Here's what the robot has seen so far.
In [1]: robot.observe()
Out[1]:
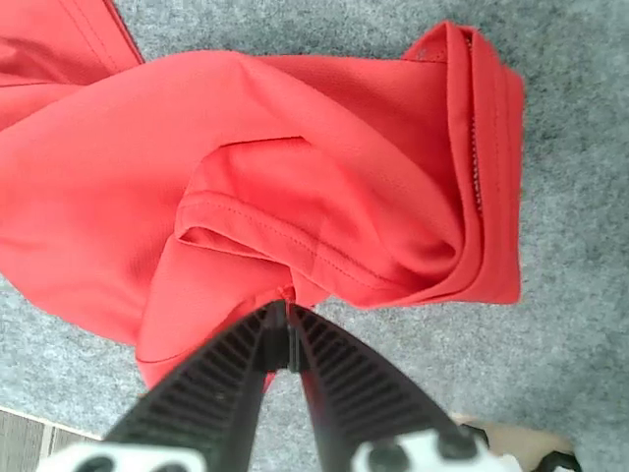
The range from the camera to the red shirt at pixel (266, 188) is 18.6 centimetres.
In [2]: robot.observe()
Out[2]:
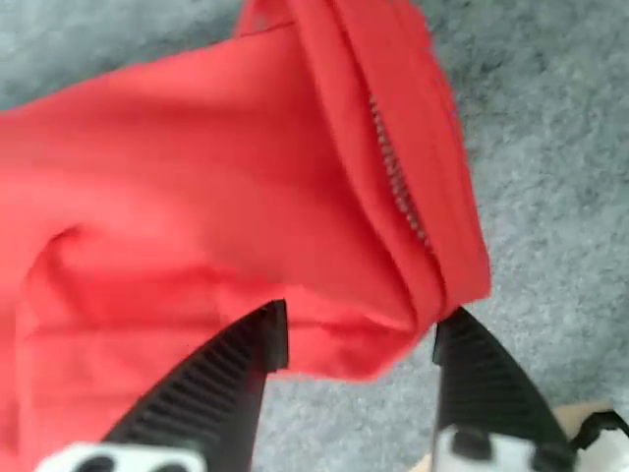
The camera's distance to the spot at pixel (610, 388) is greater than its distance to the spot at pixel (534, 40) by 6.4 centimetres.
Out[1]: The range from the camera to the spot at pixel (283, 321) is 12.5 centimetres.
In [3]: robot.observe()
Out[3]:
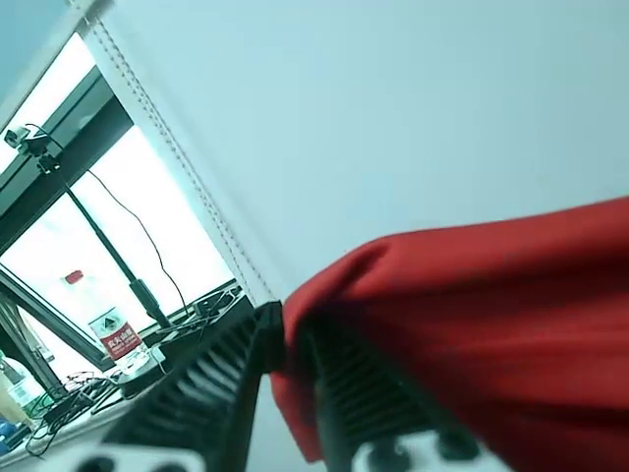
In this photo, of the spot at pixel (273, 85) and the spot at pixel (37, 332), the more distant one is the spot at pixel (37, 332).
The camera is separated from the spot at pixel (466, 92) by 43.3 centimetres.
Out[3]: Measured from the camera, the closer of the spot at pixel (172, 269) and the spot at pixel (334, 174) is the spot at pixel (334, 174).
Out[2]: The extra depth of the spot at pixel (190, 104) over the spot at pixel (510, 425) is 4.4 centimetres.
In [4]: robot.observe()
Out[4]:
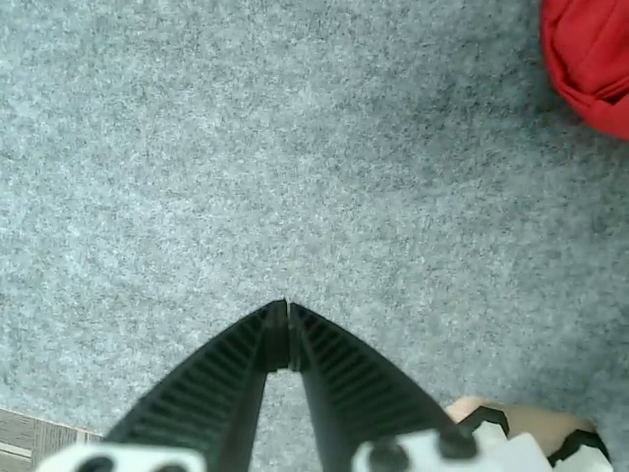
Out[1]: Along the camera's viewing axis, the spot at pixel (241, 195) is 17.9 centimetres out.
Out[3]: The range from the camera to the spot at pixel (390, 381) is 9.6 centimetres.
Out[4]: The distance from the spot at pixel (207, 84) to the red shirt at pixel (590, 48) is 16.6 centimetres.
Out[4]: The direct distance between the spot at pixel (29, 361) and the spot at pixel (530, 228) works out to 29.1 centimetres.
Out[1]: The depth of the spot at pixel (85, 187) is 19.1 centimetres.
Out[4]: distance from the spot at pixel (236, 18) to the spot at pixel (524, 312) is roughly 20.2 centimetres
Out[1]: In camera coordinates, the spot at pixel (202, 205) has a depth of 17.3 centimetres.
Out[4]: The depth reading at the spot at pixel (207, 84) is 21.5 centimetres.
